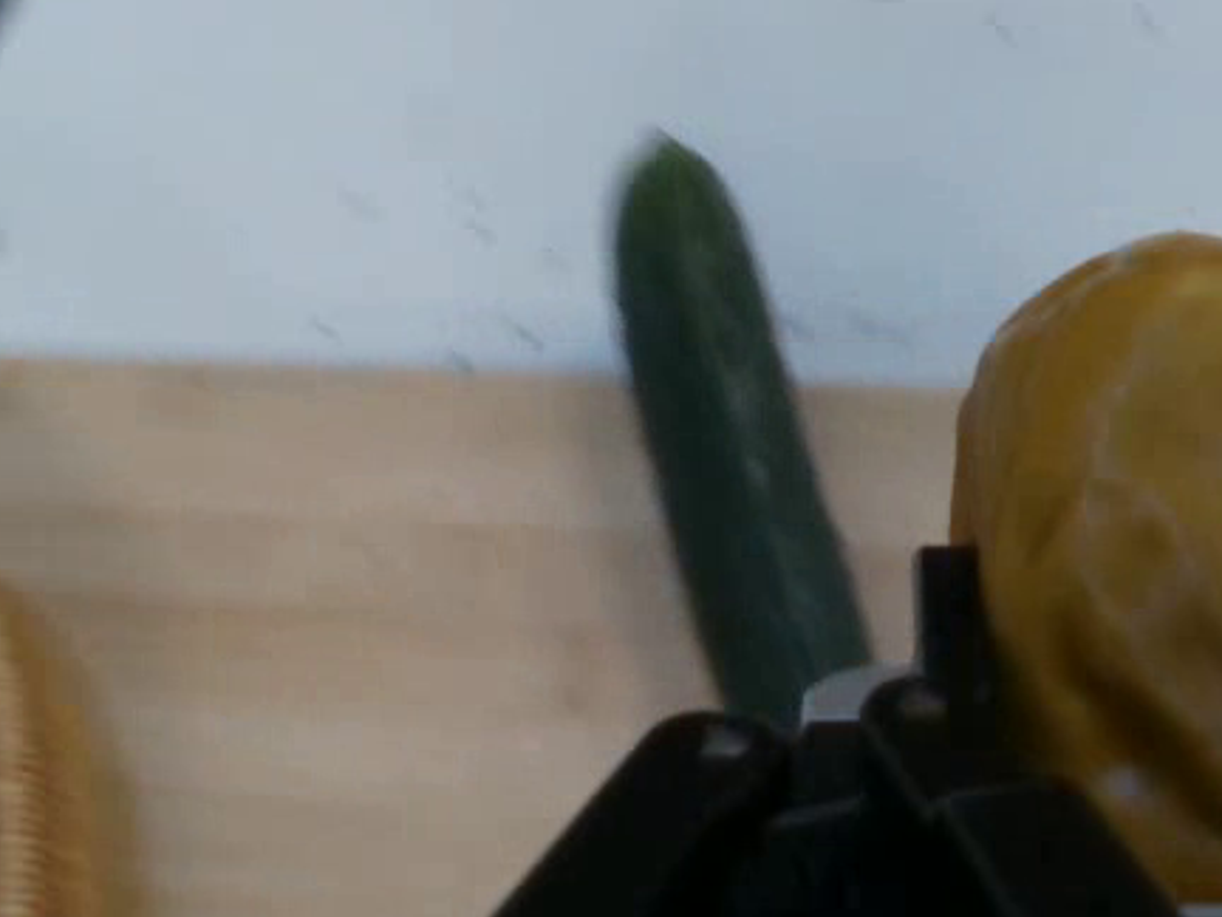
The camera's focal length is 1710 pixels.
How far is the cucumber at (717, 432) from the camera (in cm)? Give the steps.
Actual size ~ 3.8 cm
Endpoints: (646, 454), (795, 409)
Apparent size = sqrt((795 - 646)**2 + (454 - 409)**2) = 156 px
Distance = focal length * actual size / apparent size = 1710 * 3.8 / 156 = 41.7 cm
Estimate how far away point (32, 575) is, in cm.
45.8
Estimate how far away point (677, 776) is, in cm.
12.8
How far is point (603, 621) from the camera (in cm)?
43.9
